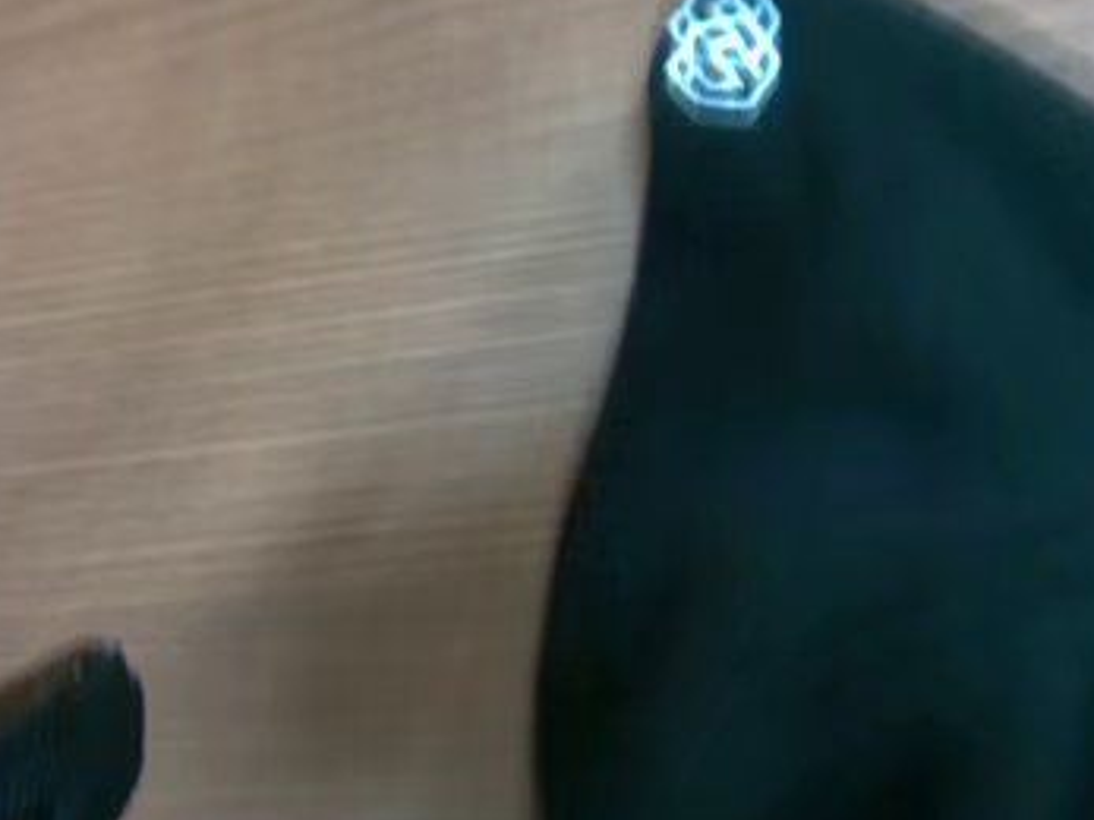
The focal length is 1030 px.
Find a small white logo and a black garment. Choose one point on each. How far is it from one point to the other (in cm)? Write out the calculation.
Small white logo: at (726, 61), depth: about 20.1 cm
Black garment: at (1019, 452), depth: about 18.4 cm
Offset in the image plane: about 9.1 cm
Depth offset = 20.1 - 18.4 = 1.7 cm
Distance = sqrt(offset in the image plane^2 + depth offset^2) = sqrt(9.1^2 + 1.7^2) = 9.3 cm
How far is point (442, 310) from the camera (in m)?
0.202
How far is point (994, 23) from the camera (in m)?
0.199
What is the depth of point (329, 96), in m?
0.211
